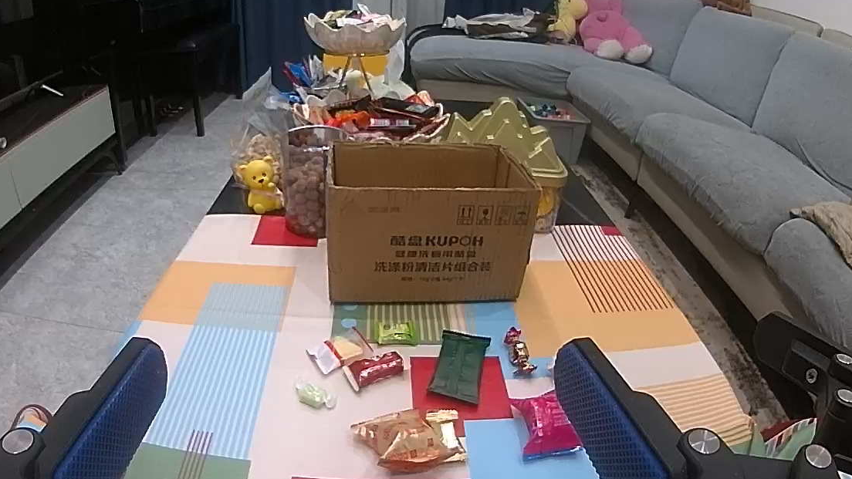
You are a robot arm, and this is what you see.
Q1. After rotating this photo by 360 degrees, is the yellow bear to the left or right of the gold packet near 410,440?
A1. left

Q2. Imagine looking back at the camera from the far side of the scene. Would the pink packet near 546,425 be on your left or right compared to the yellow bear?
A2. left

Q3. If paper is unrolled rightward across the image from beyond both, which of the red packet near 372,369 or the pink packet near 546,425 vanishes under it second?
A3. the pink packet

Q4. If fog creeps into the image from the top edge, which of the pink packet near 546,425 or the yellow bear is swallowed first?
A4. the yellow bear

Q5. Pulled directly away from the camera, would the yellow bear lead the way ahead of the red packet near 372,369?
A5. yes

